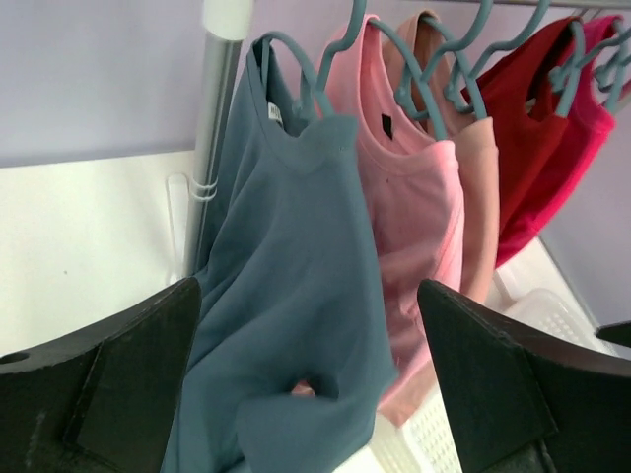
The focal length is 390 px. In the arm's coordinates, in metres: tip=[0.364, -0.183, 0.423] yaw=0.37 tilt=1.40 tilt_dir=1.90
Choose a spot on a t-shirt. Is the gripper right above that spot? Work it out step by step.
T-shirt: pixel (292, 303)
Spot straight below the gripper: (240, 394)
Gap right in the image ≈ 0.018 m
Gap up in the image ≈ 0.042 m
Image right, in the arm's axes = (cos(yaw), sin(yaw)) = (cos(0.37), sin(0.37)) = (0.932, 0.362)
Image up, in the arm's axes = (-sin(yaw), cos(yaw)) = (-0.362, 0.932)
Move = gap right * image right + gap up * image up = 0.018 * (0.932, 0.362) + 0.042 * (-0.362, 0.932) = (0.002, 0.046) m
New position = tip + move = (0.364, -0.183) + (0.002, 0.046) = (0.366, -0.137) m
Length of the move = sqrt(0.002^2 + 0.046^2) = 0.046 m
Lined up (within 0.02 m)? 0.046 >= 0.02, so no
